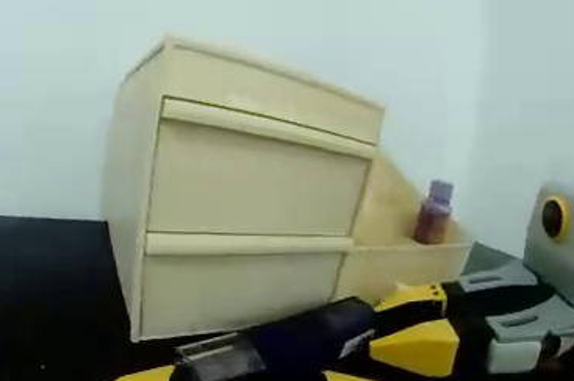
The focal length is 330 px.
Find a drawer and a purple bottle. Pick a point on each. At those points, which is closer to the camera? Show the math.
Drawer: at (235, 172), depth ≈ 15.2 cm
Purple bottle: at (437, 208), depth ≈ 31.5 cm
Depths: 15.2 < 31.5
Answer: drawer
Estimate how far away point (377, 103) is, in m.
0.181
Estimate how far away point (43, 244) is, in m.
0.241
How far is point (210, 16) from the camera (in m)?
0.315
